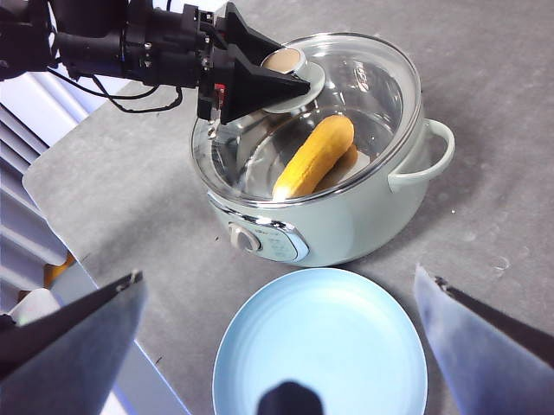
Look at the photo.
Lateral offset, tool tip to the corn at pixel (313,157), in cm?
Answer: 3.3 cm to the right
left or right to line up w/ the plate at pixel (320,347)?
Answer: right
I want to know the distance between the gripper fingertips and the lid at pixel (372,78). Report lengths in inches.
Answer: approximately 13.5 in
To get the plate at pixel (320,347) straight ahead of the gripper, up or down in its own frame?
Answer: down
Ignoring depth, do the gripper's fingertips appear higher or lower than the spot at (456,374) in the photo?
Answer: higher
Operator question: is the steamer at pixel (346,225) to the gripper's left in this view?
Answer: no
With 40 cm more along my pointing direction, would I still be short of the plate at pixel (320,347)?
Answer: no
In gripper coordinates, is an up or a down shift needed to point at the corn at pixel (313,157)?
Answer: down
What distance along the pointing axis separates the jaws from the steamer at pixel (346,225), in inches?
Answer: approximately 8.1 in
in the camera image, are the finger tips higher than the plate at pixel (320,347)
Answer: yes
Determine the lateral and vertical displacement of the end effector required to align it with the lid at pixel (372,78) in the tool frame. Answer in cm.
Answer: 9.6 cm to the right, then 4.9 cm up
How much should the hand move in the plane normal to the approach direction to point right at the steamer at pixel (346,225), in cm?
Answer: 5.7 cm to the right, then 7.1 cm down
